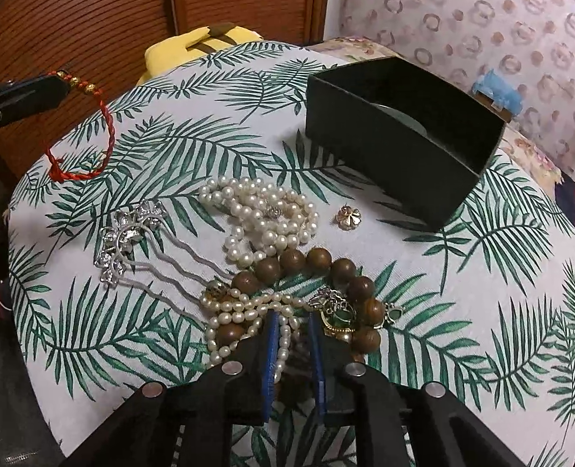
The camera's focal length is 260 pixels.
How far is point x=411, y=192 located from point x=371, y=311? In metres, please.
The direct distance between point x=411, y=192 and point x=371, y=311 works out to 0.086 metres.
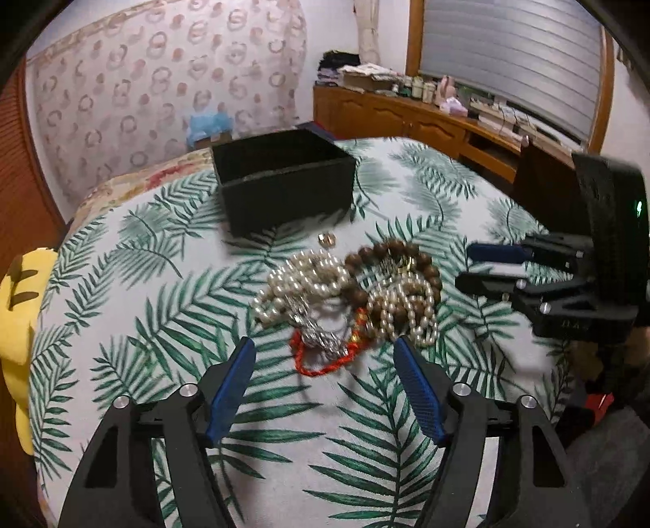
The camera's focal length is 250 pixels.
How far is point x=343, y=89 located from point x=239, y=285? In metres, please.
The direct distance between point x=343, y=89 and point x=239, y=285 works out to 2.038 metres.
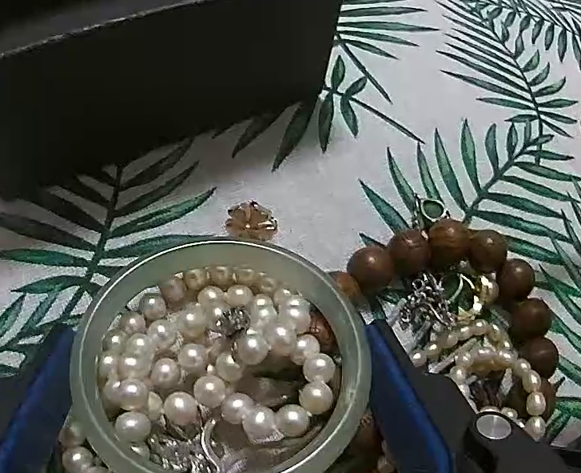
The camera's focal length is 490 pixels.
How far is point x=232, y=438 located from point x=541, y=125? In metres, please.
The direct distance between point x=232, y=438 and point x=541, y=125 works out to 0.191 metres.
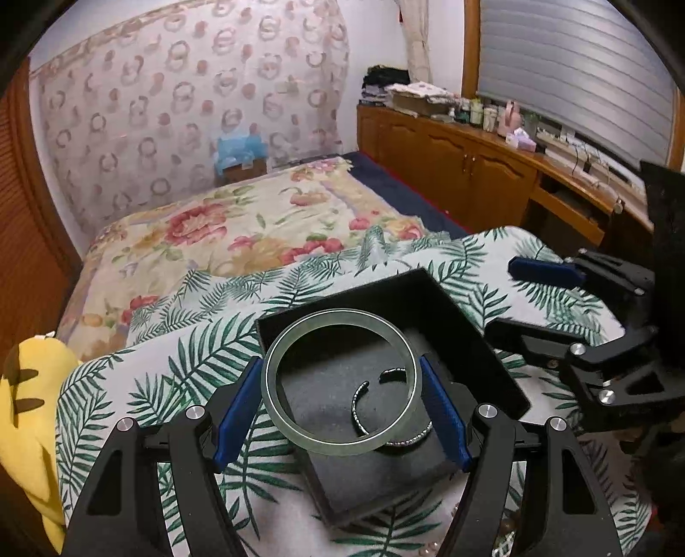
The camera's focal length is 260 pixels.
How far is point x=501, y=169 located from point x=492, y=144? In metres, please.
The direct distance between point x=501, y=169 and point x=492, y=144 works out to 0.140 metres.
